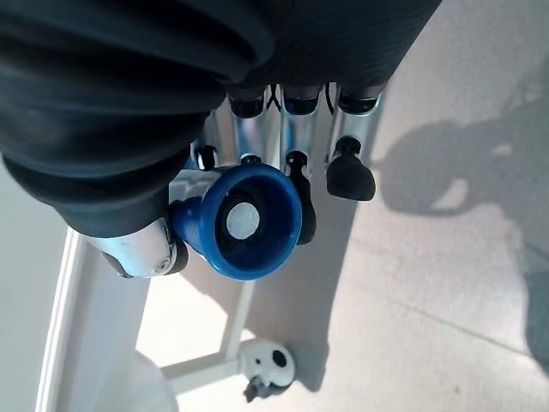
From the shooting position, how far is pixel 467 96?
489 millimetres

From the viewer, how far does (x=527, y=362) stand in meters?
0.401

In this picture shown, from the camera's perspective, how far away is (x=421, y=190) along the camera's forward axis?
53.2 cm

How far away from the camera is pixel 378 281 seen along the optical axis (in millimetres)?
578

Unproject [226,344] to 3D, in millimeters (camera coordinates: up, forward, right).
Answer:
(-292, 632, -83)

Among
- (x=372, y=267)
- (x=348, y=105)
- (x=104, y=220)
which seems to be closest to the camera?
(x=104, y=220)

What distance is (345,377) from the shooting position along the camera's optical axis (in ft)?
2.022

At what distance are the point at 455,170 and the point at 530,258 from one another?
0.180 meters

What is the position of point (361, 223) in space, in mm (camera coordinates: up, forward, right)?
(-10, 616, 227)

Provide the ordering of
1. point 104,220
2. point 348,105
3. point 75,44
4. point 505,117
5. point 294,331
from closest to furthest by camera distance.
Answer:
1. point 75,44
2. point 104,220
3. point 348,105
4. point 505,117
5. point 294,331

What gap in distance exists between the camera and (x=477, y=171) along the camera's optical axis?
0.469m

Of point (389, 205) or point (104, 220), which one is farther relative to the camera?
point (389, 205)

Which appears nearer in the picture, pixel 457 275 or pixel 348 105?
pixel 348 105

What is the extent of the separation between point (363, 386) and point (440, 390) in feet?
0.504

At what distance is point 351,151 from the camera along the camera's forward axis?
0.439ft

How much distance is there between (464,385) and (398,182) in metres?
0.378

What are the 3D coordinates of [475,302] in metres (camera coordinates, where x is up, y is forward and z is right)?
(-0.140, 0.455, 0.359)

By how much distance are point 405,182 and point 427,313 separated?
0.841ft

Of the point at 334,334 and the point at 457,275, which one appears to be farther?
the point at 334,334

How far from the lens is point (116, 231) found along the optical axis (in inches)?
3.65

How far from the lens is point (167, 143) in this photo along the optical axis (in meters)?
0.069

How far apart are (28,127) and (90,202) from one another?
2.1cm

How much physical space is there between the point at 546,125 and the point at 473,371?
0.405 metres
